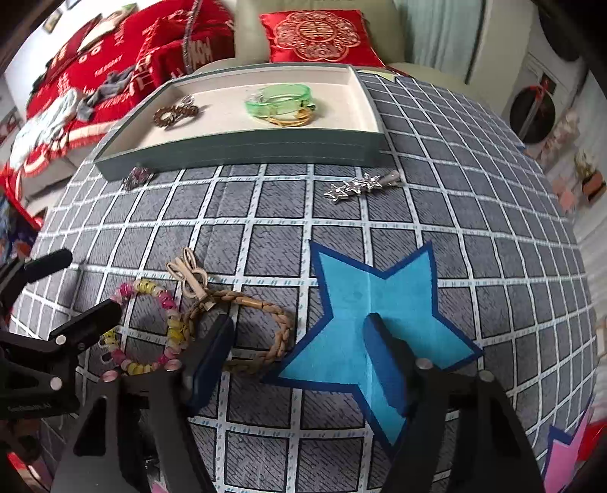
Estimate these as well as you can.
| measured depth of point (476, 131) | 23.3 centimeters |
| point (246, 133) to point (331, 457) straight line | 21.6 centimeters |
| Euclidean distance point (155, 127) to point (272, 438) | 34.9 centimeters |
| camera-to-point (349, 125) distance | 20.9 centimeters |
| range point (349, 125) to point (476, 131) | 22.4 centimeters |
